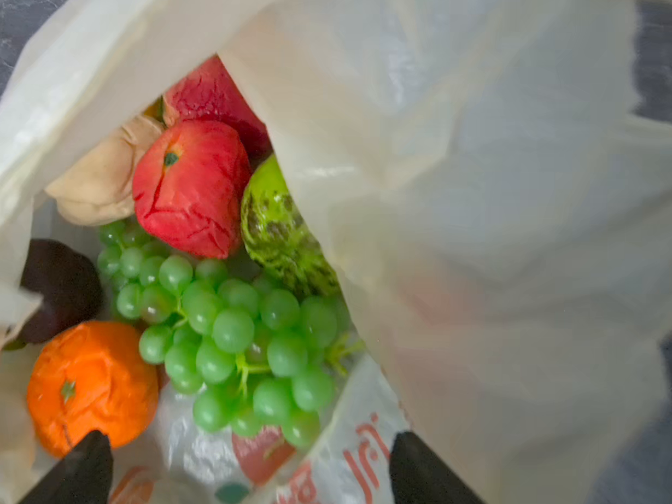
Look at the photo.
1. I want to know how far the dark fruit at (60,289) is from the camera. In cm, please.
about 19.5 cm
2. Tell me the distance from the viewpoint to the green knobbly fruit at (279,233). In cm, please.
about 16.9 cm
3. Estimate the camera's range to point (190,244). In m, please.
about 0.174 m
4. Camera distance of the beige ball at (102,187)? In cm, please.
about 18.0 cm
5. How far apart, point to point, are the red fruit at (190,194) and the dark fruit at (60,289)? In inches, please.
about 4.4 in
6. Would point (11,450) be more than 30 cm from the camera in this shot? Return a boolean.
false
